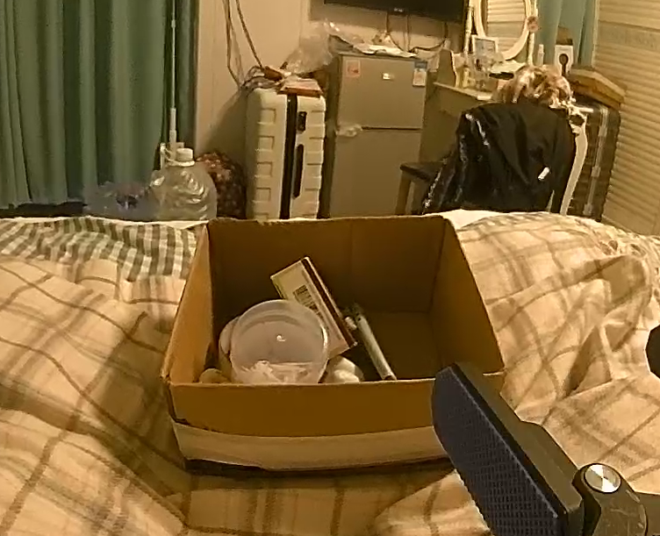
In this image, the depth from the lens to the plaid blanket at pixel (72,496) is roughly 27 cm.
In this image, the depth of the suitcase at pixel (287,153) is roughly 208 cm.
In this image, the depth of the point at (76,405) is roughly 35 cm.
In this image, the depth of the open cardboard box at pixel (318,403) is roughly 32 cm.
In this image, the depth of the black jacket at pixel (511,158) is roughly 154 cm.
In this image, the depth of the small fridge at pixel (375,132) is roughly 219 cm.
